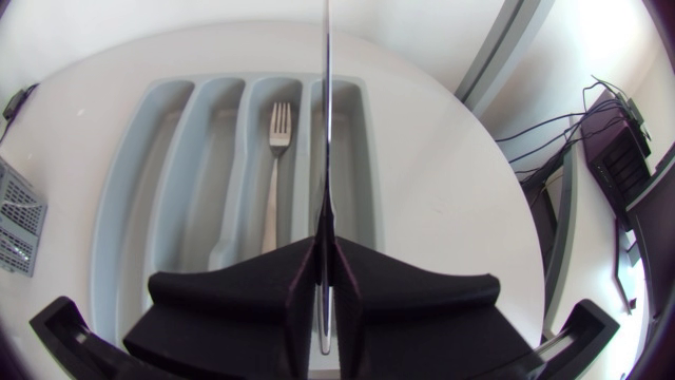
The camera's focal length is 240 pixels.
* **the fork @ x=276, y=179 depth value:** 0.25 metres.
* **the point at x=250, y=141 depth (from camera):** 0.25 metres.
* **the point at x=410, y=52 depth (from camera):** 0.53 metres.
* **range to the point at x=435, y=153:** 0.30 metres.
